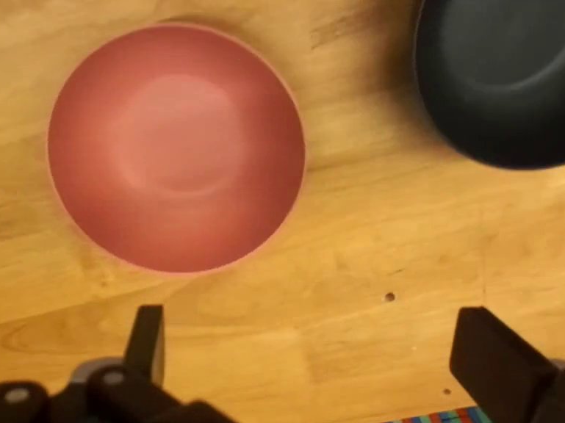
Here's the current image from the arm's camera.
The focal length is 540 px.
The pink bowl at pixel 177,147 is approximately 6.8 inches in width.
